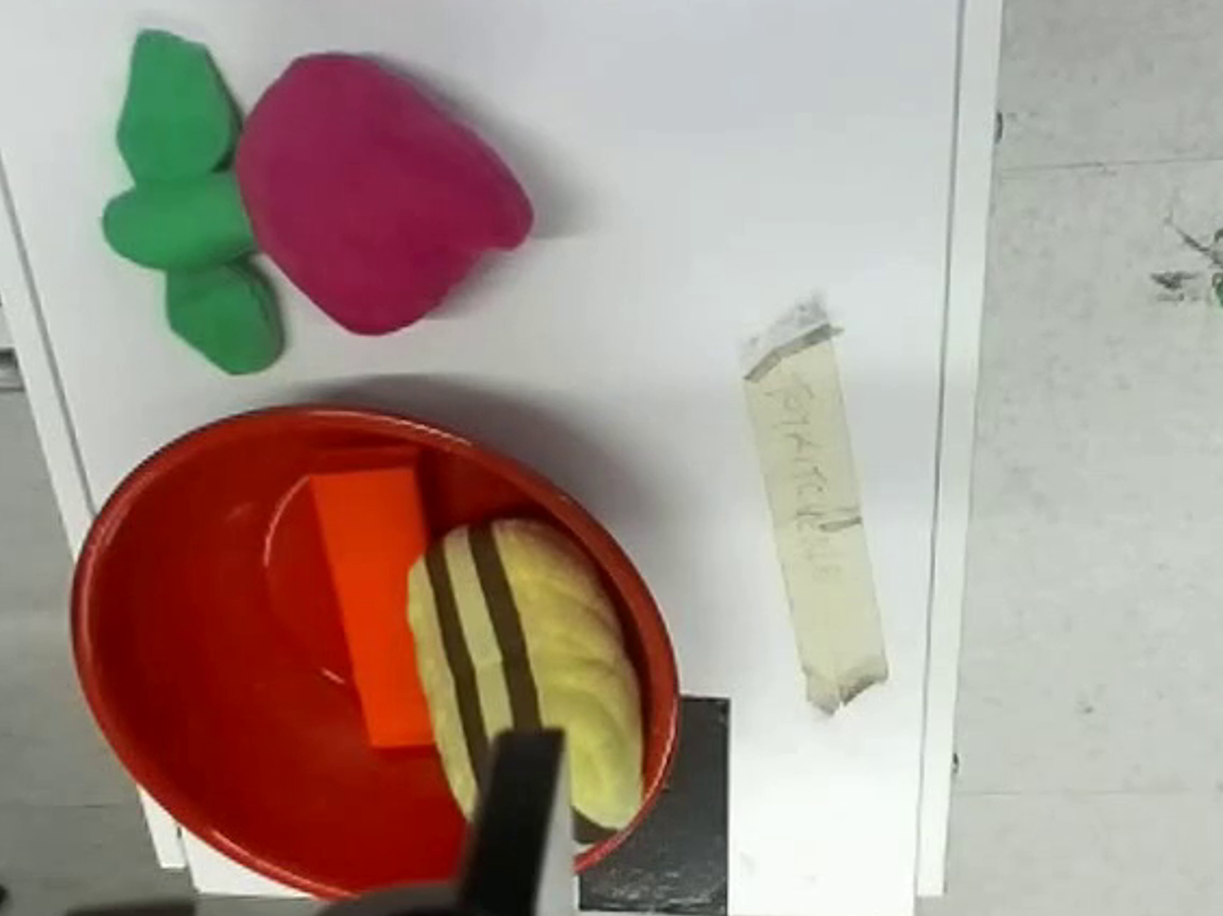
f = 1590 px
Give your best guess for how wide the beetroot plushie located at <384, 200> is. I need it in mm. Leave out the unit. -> 60
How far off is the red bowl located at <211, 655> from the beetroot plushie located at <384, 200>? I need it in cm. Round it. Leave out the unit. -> 16
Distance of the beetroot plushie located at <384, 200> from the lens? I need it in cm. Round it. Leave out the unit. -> 35
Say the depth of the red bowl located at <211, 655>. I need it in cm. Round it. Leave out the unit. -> 45
